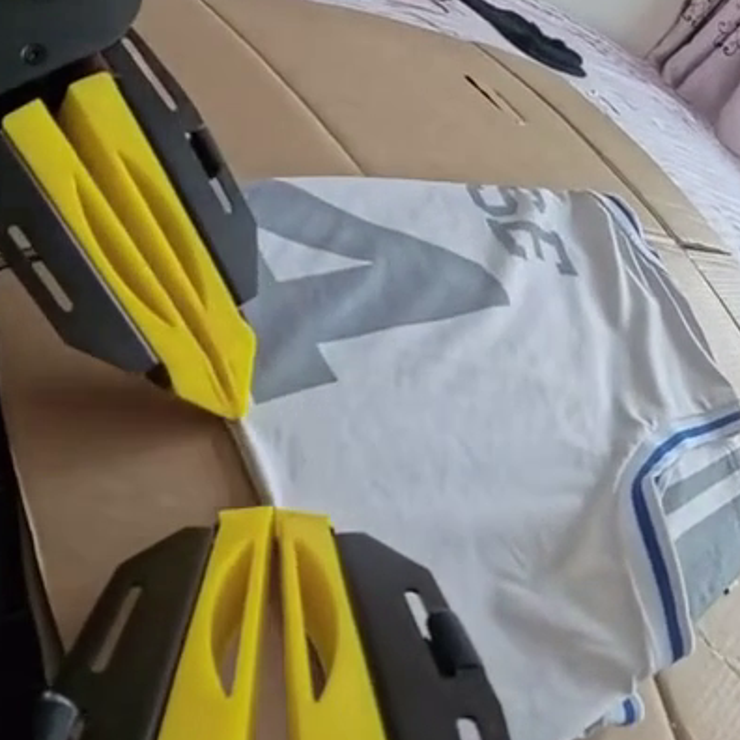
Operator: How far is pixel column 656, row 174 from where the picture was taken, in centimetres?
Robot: The camera is separated from pixel column 656, row 174 by 108.4 centimetres.
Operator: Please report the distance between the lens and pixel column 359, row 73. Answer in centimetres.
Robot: From the viewpoint of this photo, pixel column 359, row 73 is 67.8 centimetres away.
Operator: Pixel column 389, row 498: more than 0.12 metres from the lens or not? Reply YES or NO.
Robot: YES.
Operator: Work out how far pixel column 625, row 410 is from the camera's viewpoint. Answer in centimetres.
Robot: Pixel column 625, row 410 is at a depth of 42.8 centimetres.
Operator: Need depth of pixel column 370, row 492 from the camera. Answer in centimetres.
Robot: From the lens, pixel column 370, row 492 is about 28.9 centimetres away.
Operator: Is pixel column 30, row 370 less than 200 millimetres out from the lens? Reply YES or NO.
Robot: NO.
